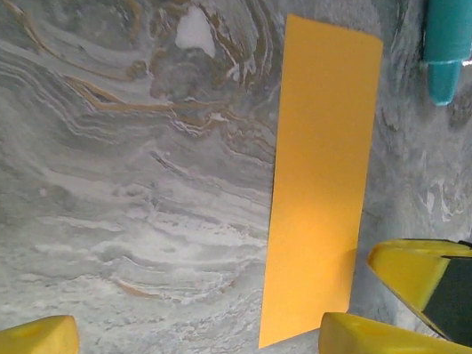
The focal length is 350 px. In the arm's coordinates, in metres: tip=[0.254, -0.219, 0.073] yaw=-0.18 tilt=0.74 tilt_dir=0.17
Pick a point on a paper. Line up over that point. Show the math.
Paper: at (316, 175)
Spot straight below the gripper: (97, 266)
Gap right in the picture ≈ 0.150 m
Gap up in the picture ≈ 0.022 m
Picture right, in the arm's axes = (cos(yaw), sin(yaw)) = (cos(-0.18), sin(-0.18)) = (0.984, -0.179)
Picture up, in the arm's axes = (-sin(yaw), cos(yaw)) = (0.179, 0.984)
Move = gap right * picture right + gap up * picture up = 0.150 * (0.984, -0.179) + 0.022 * (0.179, 0.984) = (0.152, -0.005) m
New position = tip + move = (0.254, -0.219) + (0.152, -0.005) = (0.406, -0.224) m
Distance to move = sqrt(0.152^2 + (-0.005)^2) = 0.152 m
Already lined up (within 0.02 m)? 0.152 >= 0.02, so no
